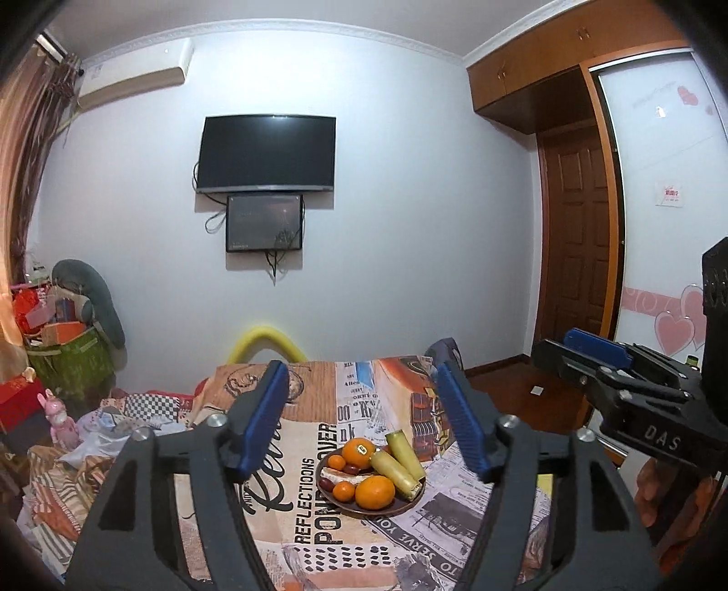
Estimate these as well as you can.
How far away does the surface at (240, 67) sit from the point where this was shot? Around 1132 mm
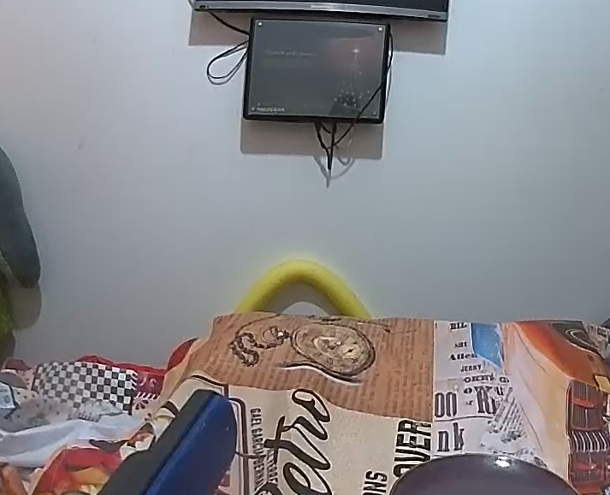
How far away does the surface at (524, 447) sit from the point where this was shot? Around 549 mm
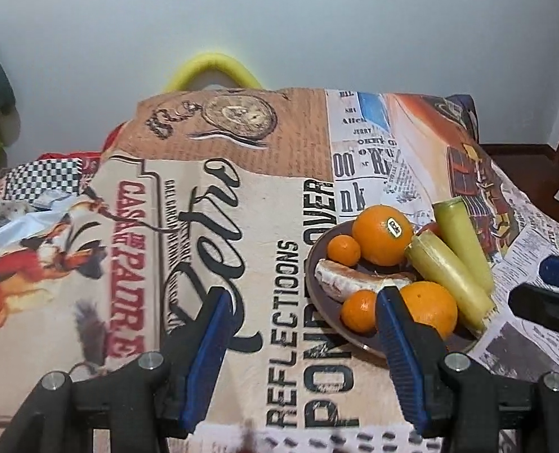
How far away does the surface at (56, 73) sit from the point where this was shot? Around 1075 mm
